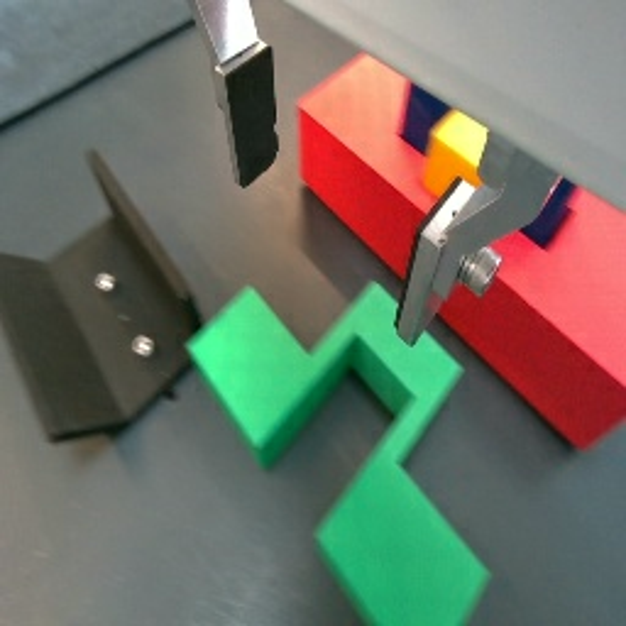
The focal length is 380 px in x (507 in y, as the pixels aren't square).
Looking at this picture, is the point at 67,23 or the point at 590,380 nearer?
the point at 590,380

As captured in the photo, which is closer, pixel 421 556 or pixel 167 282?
pixel 421 556

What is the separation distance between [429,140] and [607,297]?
0.375 feet

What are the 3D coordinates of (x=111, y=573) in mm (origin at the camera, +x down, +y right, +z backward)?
(99, -98, -190)

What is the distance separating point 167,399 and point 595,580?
0.780 ft

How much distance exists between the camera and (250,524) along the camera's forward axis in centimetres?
19.9

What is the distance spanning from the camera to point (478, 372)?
0.769 ft

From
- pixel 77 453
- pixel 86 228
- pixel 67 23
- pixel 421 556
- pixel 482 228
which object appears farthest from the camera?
pixel 67 23

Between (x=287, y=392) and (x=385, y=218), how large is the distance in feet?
0.357

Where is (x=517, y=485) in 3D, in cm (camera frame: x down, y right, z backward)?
(7.1, 11.5, -20.6)

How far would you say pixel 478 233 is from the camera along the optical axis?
0.105 meters

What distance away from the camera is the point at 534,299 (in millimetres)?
191

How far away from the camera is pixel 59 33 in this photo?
350mm

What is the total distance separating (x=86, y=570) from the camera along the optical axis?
0.626 feet

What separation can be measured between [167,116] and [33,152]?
0.115 metres

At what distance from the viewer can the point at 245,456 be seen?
21.5cm

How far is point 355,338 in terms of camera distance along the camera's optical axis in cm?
21.6

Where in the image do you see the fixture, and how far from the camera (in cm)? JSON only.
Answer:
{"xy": [99, 306], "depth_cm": 24.9}
